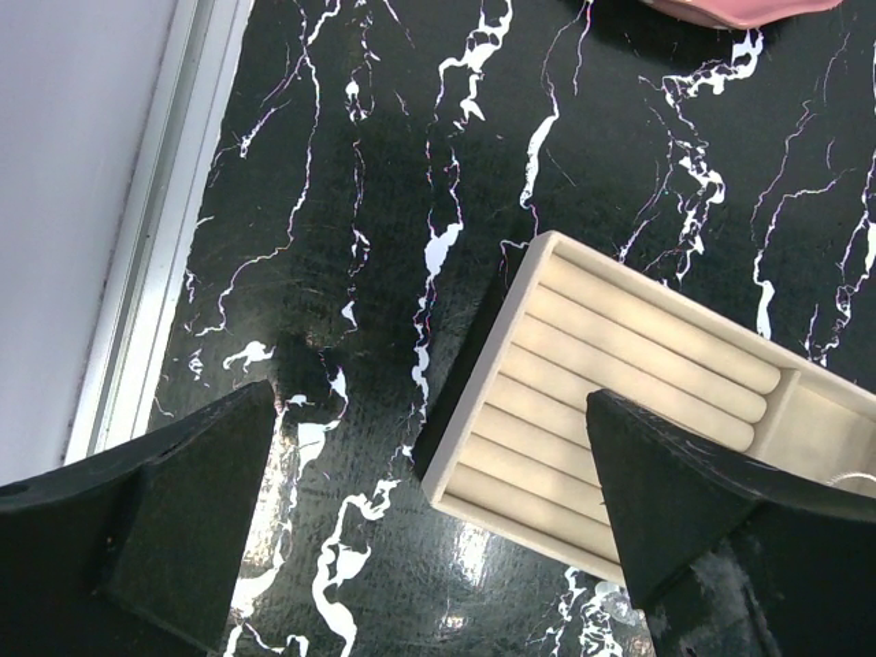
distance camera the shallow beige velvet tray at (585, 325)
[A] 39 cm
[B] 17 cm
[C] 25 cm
[C]
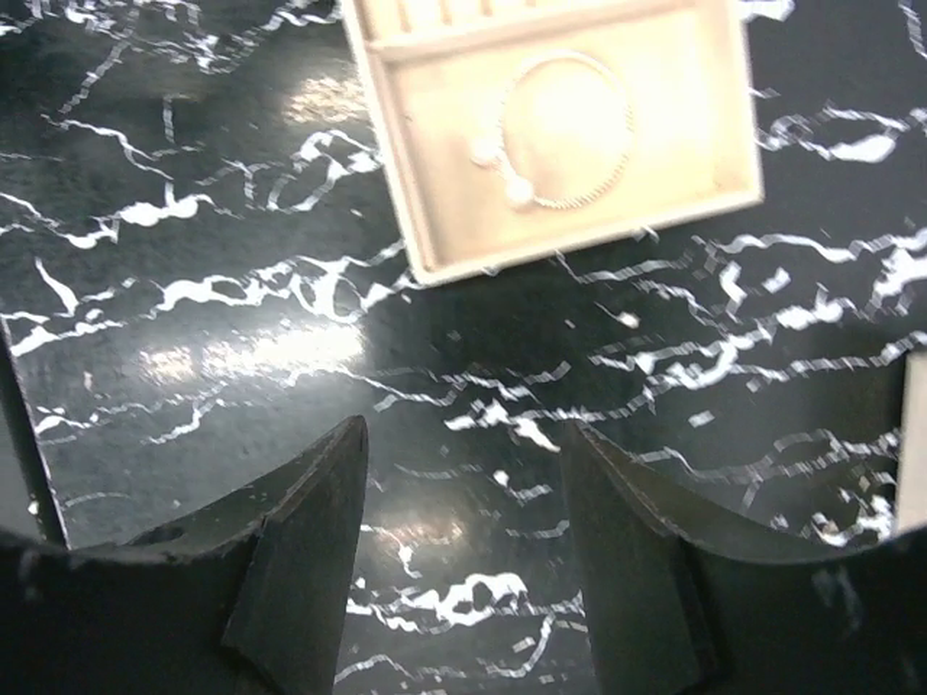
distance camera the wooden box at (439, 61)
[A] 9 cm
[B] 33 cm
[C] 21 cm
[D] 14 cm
[C]
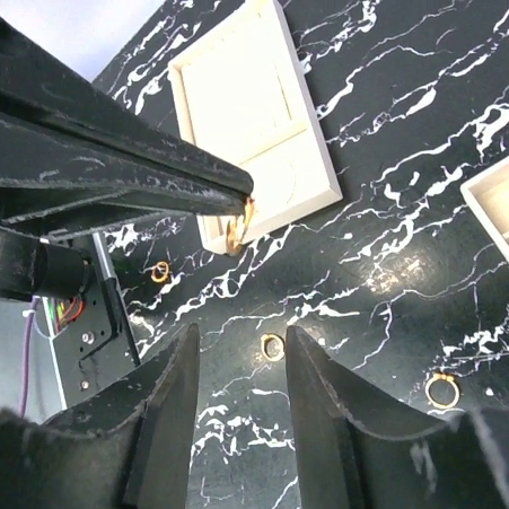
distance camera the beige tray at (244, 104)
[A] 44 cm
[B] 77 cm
[A]
